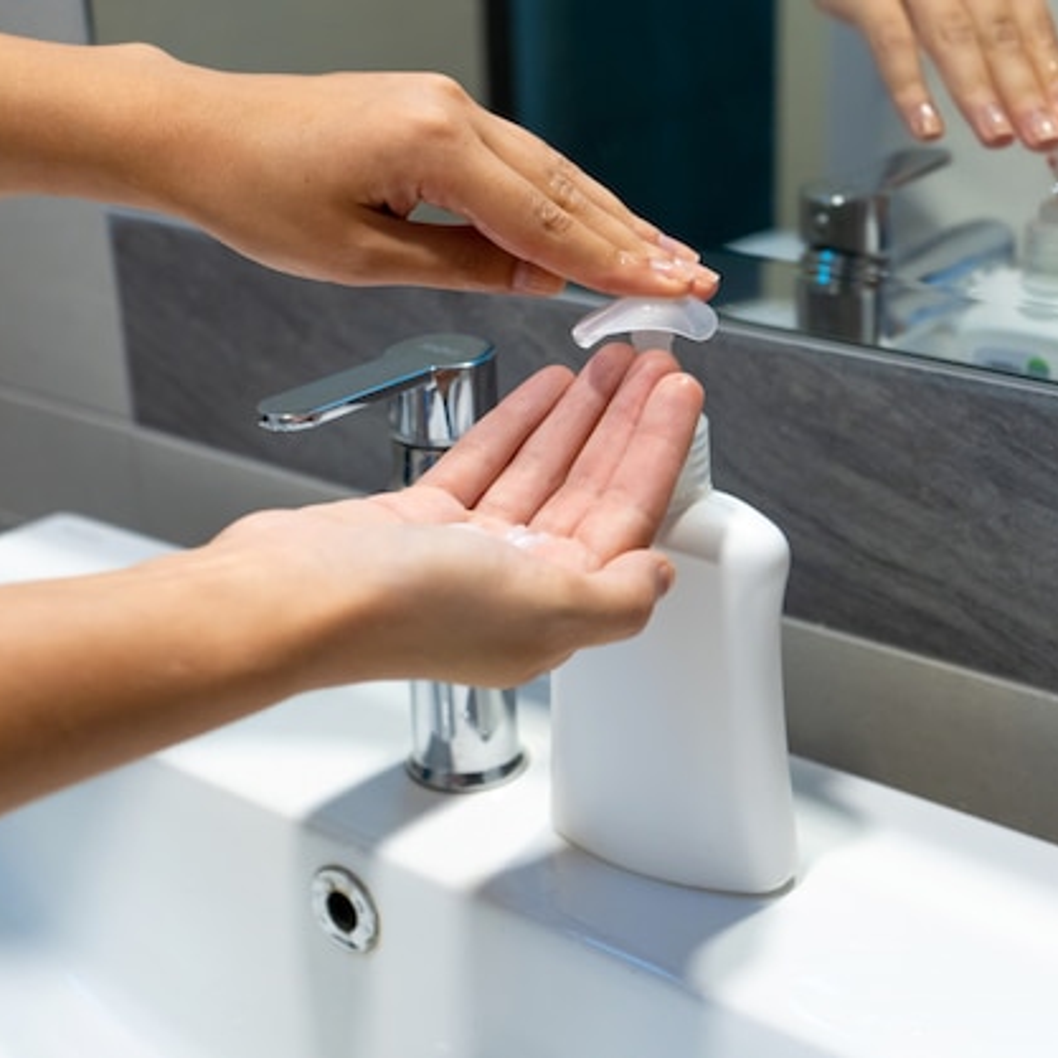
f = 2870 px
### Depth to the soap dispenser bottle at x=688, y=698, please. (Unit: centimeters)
90.7 cm

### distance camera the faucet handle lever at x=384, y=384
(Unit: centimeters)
93.2 cm

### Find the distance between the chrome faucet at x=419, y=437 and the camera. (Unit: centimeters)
96.2 cm

